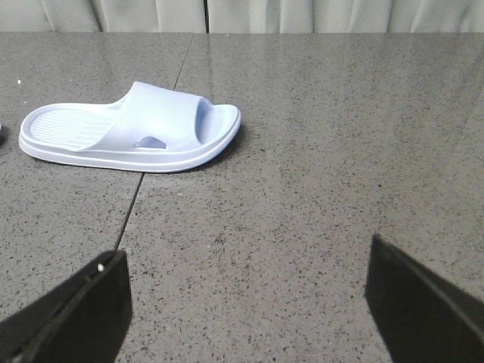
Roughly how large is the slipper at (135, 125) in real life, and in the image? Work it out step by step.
Actual span ≈ 23.0 cm
Edge pixels: (27, 115), (235, 136)
Span in the image = √((235 − 27)² + (136 − 115)²) = 209 px
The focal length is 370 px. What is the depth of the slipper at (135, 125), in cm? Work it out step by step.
Distance = focal length × actual span ÷ span in the image = 370 × 23.0 ÷ 209 = 40.7 cm
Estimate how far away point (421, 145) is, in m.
0.416
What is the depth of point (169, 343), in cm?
25.0
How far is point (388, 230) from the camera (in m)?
0.322
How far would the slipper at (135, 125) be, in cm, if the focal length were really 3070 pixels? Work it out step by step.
Distance = focal length × actual span ÷ span in the image = 3070 × 23.0 ÷ 209 = 337.8 cm
